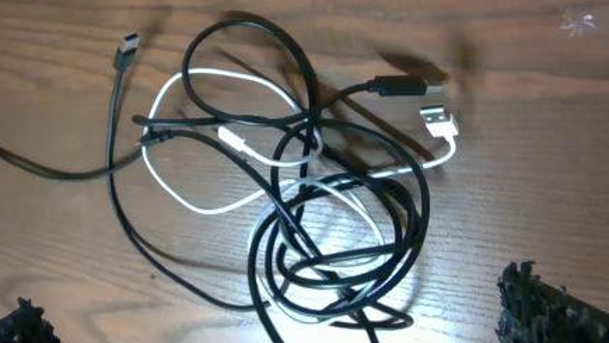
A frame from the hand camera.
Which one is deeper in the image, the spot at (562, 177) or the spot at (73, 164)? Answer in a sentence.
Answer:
The spot at (73, 164) is further away.
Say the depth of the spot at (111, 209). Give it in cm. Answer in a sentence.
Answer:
That's 38.0 cm.
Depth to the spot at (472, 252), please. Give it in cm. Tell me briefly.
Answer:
Around 30.3 cm.
